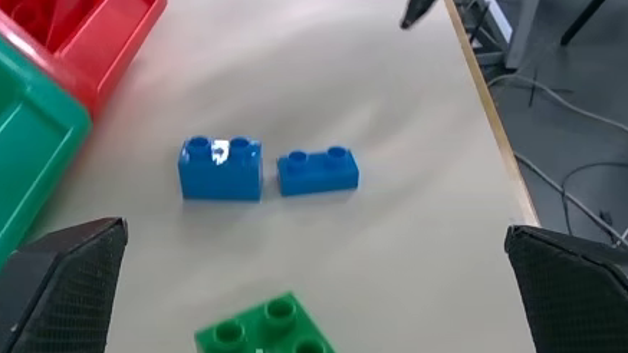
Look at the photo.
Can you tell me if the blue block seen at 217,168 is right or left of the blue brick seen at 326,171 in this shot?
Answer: Left.
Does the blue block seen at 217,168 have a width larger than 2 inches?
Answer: No.
